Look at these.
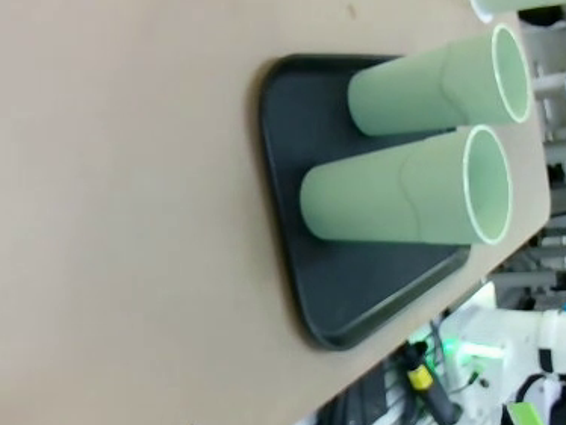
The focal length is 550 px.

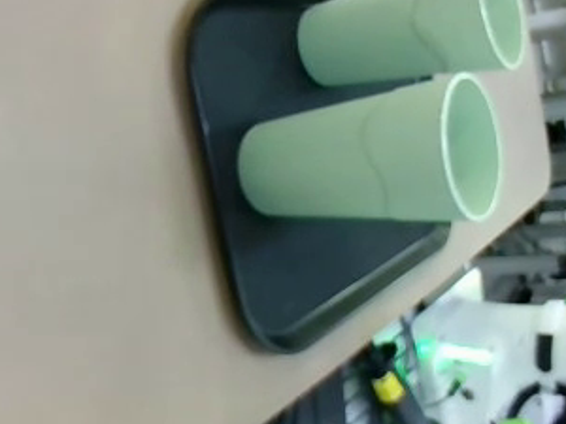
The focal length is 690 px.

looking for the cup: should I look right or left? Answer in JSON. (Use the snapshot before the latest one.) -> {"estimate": "right"}
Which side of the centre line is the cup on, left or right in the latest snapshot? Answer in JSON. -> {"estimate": "right"}
